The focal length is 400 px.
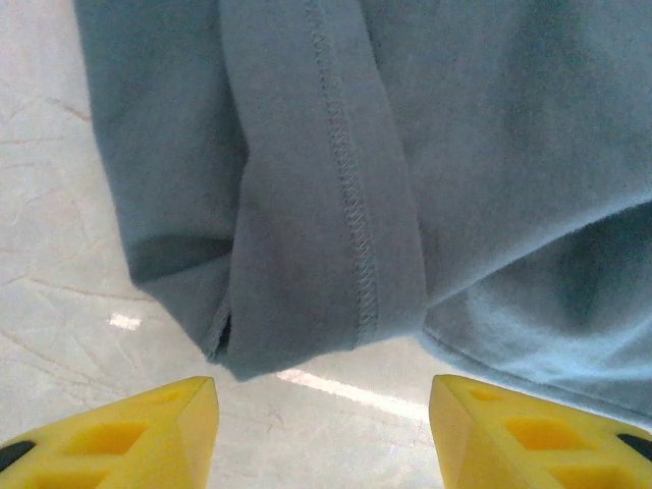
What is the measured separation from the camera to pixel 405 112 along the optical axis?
0.365 ft

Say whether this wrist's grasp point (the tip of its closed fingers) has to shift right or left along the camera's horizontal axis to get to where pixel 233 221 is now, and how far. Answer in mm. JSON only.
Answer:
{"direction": "left", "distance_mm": 25}

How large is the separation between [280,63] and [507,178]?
0.067m

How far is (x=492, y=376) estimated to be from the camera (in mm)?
137

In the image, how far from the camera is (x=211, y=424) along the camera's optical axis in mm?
88

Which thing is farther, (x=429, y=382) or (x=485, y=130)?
(x=429, y=382)

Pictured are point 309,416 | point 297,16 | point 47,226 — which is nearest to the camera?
point 297,16

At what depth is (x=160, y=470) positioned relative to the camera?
0.063m

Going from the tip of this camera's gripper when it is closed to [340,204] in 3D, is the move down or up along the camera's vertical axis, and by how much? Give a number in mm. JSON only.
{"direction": "up", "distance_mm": 45}

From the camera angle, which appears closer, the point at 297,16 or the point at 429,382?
the point at 297,16

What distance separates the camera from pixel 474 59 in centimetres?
11.0

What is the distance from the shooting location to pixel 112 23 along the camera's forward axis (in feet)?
0.343

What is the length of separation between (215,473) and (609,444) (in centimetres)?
12.6

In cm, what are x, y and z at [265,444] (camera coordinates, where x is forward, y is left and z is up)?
(14.2, 2.0, -7.1)

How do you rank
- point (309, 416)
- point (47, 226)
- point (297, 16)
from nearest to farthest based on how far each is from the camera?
point (297, 16), point (47, 226), point (309, 416)

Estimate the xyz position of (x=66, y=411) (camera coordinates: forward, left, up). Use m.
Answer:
(0.131, 0.084, -0.055)

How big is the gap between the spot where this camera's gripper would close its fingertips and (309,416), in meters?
0.056

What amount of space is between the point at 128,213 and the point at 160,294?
0.082 ft

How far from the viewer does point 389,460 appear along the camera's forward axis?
150 mm

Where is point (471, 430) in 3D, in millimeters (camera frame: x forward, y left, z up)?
(70, -27, -33)

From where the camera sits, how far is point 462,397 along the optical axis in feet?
0.252

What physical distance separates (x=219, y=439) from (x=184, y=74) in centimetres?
11.9

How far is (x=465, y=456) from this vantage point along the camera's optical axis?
0.240 feet

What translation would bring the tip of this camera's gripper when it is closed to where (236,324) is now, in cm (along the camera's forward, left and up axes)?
(1.0, 2.2, 1.5)

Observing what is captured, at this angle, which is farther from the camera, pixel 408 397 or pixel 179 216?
pixel 408 397

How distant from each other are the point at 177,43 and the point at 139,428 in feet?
0.310

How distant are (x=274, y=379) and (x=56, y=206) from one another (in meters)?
0.087
